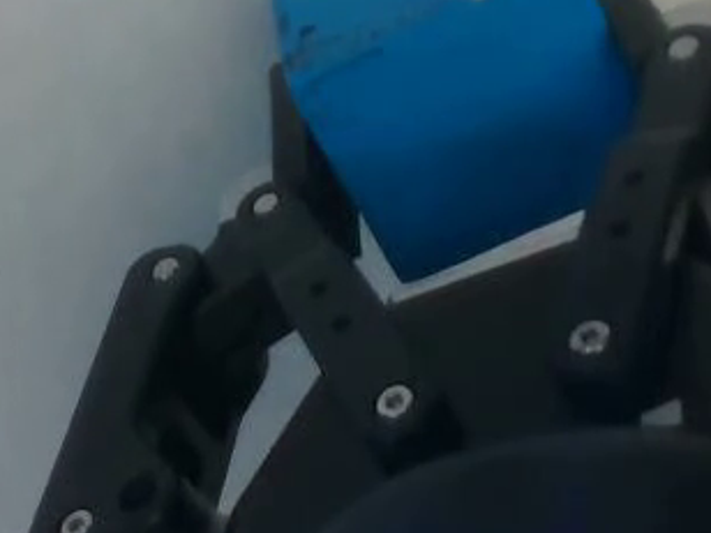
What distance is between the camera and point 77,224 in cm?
33.2

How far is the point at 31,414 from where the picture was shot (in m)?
0.364

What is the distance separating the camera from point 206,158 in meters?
0.326

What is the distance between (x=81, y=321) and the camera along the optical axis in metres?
0.349

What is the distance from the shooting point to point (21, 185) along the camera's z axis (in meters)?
0.323

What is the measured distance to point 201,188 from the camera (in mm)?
331

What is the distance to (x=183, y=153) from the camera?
324 mm
